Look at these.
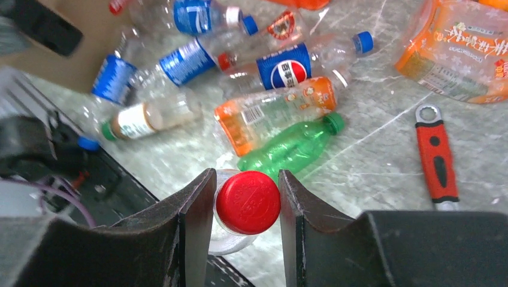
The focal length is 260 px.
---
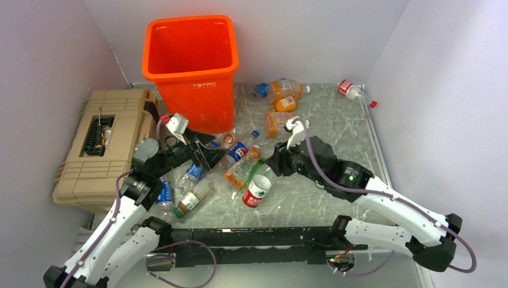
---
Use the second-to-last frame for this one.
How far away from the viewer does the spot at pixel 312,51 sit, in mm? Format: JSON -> {"answer_mm": 375}
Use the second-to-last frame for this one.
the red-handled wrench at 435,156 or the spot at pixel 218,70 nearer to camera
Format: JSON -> {"answer": "red-handled wrench at 435,156"}
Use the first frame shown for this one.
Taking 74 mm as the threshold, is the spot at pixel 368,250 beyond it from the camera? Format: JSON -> {"answer": false}
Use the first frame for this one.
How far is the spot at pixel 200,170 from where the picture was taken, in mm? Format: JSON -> {"answer_mm": 430}
